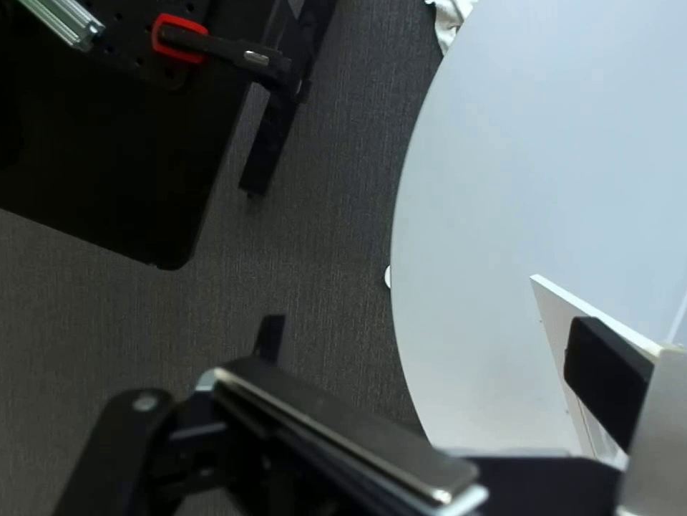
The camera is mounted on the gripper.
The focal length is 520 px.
How much distance separates the camera from pixel (x=574, y=85) (metres)? Roughly is fine. Leave out the unit.
0.57

What's the camera depth reading for pixel (x=6, y=459) (metres)? Roughly is fine. Leave out the unit.
1.60

is the camera less than 2 m away from pixel (x=184, y=292)
Reply YES or NO.
YES

What's the distance to pixel (x=212, y=127) from the camera position (metres)? Roughly is fine. Leave out the unit.
0.44

Which is closer: pixel (x=615, y=484), pixel (x=232, y=86)?
pixel (x=615, y=484)

Estimate depth: pixel (x=310, y=368). Measure in metres. Roughly is fine. Leave out the unit.
1.51

